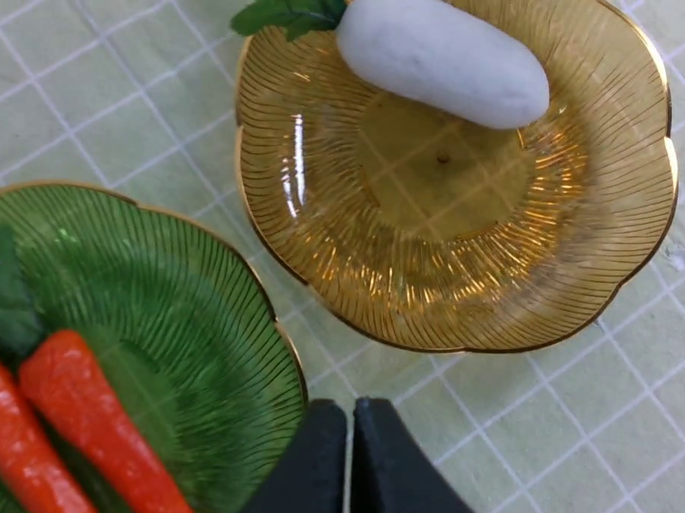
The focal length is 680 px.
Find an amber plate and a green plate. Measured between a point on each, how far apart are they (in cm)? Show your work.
Amber plate: pixel (467, 232), depth ≈ 40.7 cm
Green plate: pixel (141, 281), depth ≈ 37.9 cm
Difference across the image ≈ 18.8 cm
Depth difference = 40.7 − 37.9 = 2.8 cm
Distance = √(difference across the image² + depth difference²) = √(18.8² + 2.8²) = 19.0 cm
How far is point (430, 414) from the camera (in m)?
0.387
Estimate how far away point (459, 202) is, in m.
0.410
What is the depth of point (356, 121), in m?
0.411
